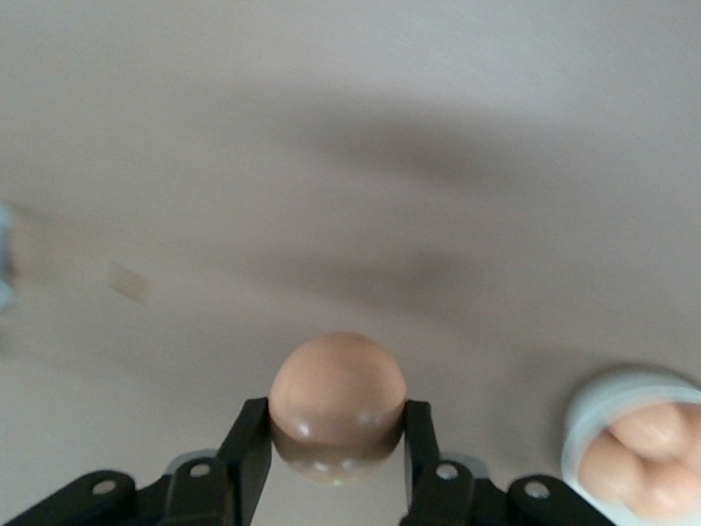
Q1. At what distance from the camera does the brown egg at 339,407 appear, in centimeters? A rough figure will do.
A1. roughly 14 cm

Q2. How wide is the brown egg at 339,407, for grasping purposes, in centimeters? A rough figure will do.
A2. roughly 4 cm

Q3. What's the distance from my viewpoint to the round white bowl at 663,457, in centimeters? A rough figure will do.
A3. roughly 33 cm

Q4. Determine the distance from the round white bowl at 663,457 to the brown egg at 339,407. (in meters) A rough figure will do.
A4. roughly 0.30 m

